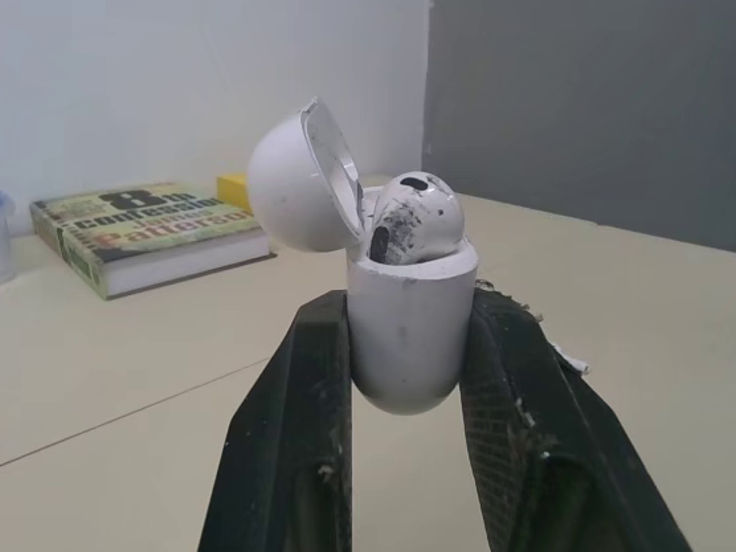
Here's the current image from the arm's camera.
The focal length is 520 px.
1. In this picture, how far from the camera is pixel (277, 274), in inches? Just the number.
19
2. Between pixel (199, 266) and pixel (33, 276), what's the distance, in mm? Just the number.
144
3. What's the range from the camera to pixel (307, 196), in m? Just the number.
0.07
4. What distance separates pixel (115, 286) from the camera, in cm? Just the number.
42
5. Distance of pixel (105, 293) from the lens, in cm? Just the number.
41
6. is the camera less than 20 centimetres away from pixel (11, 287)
No
